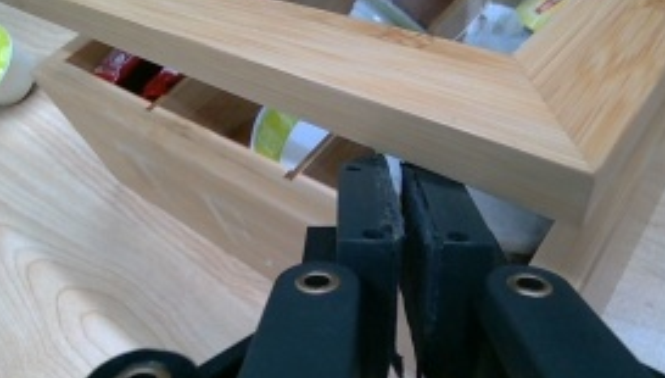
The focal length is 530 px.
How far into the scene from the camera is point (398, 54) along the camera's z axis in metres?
0.11

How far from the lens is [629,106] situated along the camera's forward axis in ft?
0.28

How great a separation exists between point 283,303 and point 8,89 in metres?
0.35

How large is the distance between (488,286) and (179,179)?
14.8 cm

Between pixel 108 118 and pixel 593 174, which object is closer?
pixel 593 174

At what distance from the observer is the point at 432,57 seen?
0.10 meters

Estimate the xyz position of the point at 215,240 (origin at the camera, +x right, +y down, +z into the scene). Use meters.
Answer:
(-0.051, 0.022, 0.232)

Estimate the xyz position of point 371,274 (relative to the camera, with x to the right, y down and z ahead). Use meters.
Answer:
(0.006, 0.013, 0.078)

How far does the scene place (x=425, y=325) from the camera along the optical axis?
0.260 feet

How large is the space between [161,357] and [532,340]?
0.04 m

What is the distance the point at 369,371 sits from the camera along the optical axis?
0.08 metres

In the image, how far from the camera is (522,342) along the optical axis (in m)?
0.06

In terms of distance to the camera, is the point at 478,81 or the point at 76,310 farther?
the point at 76,310

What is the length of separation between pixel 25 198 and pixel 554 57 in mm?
287

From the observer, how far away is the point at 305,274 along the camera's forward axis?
0.242 ft

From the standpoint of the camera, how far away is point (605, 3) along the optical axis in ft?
0.38

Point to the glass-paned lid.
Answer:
(322, 47)

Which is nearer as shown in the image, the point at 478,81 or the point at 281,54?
the point at 478,81
